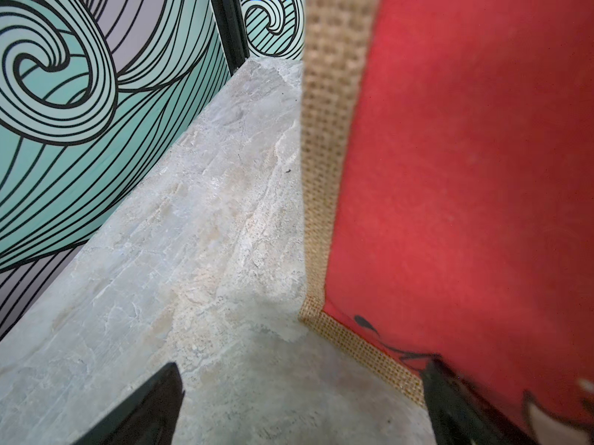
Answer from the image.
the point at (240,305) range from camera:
0.173 m
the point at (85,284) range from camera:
0.194 m
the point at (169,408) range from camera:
0.084 m
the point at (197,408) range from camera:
0.141 m
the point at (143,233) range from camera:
0.217 m
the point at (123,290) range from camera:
0.187 m
